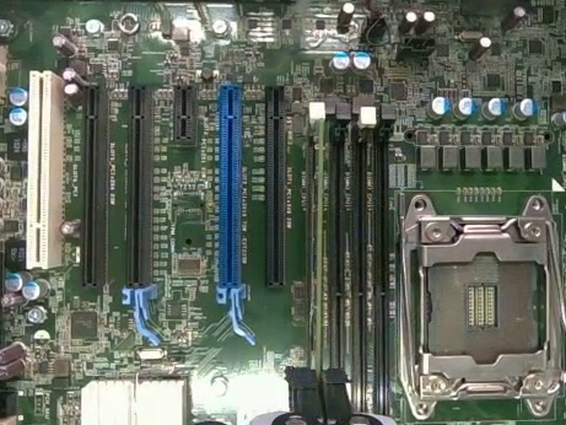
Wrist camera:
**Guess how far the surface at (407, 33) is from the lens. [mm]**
225 mm

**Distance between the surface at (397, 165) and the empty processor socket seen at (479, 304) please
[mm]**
75 mm

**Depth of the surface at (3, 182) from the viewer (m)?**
0.221 m

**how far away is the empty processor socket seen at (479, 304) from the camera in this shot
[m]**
0.221 m

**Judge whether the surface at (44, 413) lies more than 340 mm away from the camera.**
Nope

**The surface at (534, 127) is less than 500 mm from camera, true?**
Yep

